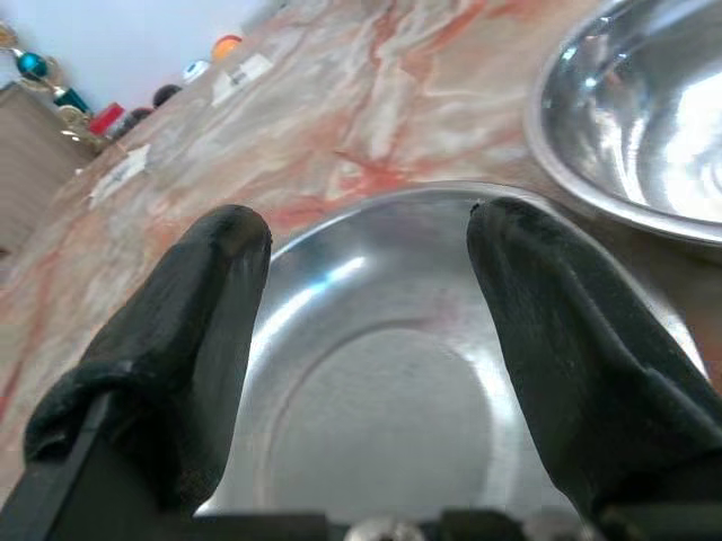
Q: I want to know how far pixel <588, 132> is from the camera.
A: 0.151 meters.
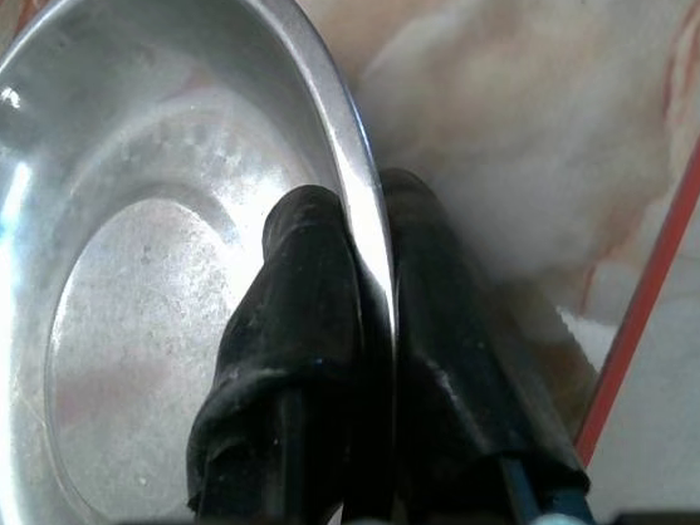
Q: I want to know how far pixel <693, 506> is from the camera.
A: 0.093 meters.
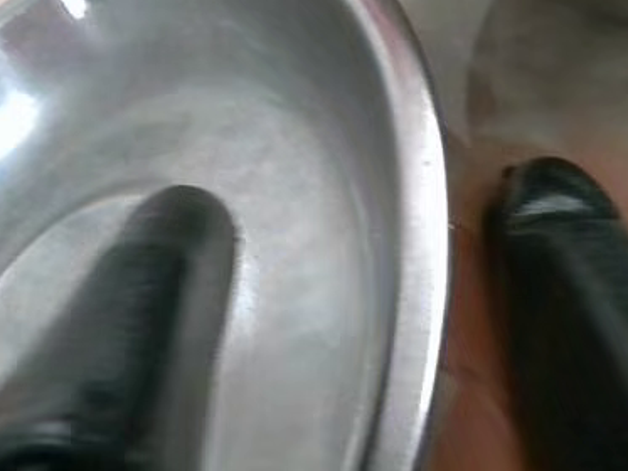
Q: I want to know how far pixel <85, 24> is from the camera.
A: 0.173 meters.
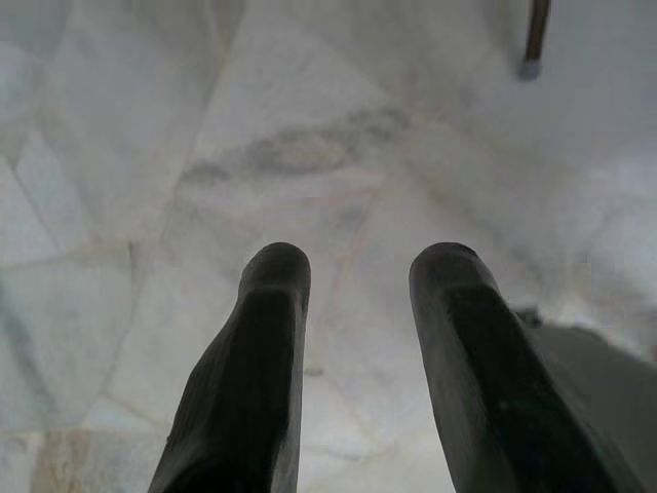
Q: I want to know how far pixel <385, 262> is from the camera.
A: 0.609 meters.
